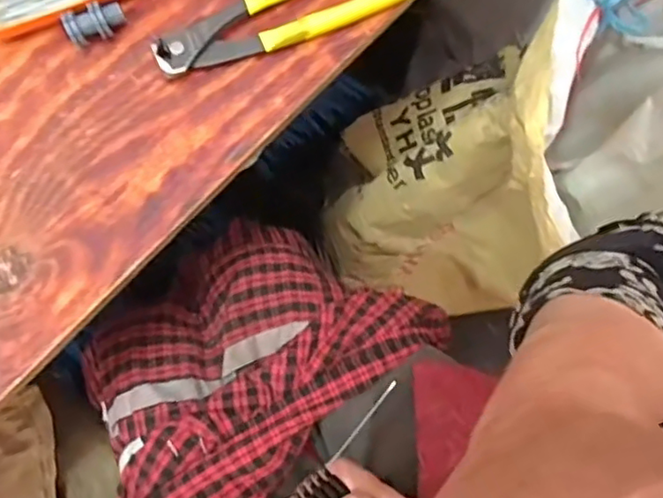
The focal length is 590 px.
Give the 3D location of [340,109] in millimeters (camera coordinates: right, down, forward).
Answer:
(16, -240, 978)

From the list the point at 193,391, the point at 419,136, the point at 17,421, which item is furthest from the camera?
the point at 419,136

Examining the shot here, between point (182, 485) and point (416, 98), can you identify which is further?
point (416, 98)

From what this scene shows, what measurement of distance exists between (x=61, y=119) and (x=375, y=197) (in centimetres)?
47.0

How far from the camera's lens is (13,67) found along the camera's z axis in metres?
0.40

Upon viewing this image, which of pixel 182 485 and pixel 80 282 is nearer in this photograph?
pixel 80 282

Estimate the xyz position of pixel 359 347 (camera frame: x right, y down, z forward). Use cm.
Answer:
(2.6, 8.9, 55.3)

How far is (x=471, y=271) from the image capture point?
0.96 meters

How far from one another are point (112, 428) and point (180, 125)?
33.5 cm

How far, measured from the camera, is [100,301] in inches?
14.48

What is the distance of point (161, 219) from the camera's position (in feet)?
1.24

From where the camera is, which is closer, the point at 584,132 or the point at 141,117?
the point at 141,117

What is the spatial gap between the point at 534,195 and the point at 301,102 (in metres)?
0.22

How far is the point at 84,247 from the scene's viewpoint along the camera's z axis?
0.37 metres

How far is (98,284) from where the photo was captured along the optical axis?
37.1 cm

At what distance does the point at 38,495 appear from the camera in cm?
71.4

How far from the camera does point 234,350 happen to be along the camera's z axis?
572 mm

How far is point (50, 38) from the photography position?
40.3cm

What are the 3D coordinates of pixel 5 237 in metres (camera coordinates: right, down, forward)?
(-0.208, -0.009, 0.378)

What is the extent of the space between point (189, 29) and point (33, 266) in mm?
185

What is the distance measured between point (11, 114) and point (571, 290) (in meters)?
0.37

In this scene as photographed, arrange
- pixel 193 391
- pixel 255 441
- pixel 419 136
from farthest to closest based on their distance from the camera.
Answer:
pixel 419 136 > pixel 193 391 > pixel 255 441

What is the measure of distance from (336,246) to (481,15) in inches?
21.11
